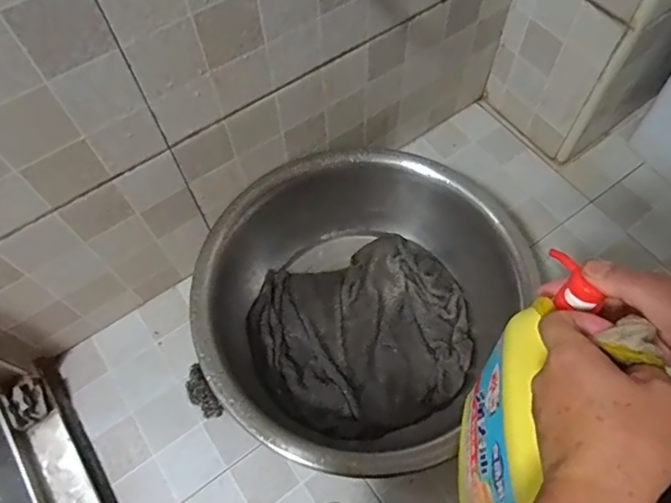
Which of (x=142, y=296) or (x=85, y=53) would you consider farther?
(x=142, y=296)

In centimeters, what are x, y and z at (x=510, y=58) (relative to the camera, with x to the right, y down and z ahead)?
(30.6, -33.8, 89.6)

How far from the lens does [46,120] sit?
0.496 metres

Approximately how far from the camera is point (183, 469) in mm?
722

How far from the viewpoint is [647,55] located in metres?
0.908

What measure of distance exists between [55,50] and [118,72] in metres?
0.063

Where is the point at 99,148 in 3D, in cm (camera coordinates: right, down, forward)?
(-25.6, -11.2, 55.7)

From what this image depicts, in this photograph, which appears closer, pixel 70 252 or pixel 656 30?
pixel 70 252

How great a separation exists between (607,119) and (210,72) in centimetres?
83.2

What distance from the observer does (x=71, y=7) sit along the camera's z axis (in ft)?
1.432

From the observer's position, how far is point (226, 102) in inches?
24.59

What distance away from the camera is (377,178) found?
2.593 ft

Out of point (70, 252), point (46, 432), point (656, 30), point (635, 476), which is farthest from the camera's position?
point (656, 30)

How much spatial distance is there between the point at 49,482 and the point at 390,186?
62.7cm

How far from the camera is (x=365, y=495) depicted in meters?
0.701

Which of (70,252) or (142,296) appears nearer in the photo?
(70,252)

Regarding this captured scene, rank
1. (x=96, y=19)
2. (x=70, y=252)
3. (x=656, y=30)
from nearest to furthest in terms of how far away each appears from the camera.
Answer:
(x=96, y=19) < (x=70, y=252) < (x=656, y=30)

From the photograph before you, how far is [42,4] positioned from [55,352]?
0.529m

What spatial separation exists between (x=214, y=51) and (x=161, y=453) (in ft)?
1.798

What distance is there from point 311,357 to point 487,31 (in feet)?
2.043

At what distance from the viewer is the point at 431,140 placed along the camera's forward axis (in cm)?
94.8

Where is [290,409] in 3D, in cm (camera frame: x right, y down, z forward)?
(-6.2, 21.7, 70.4)

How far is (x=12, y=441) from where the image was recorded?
688 millimetres
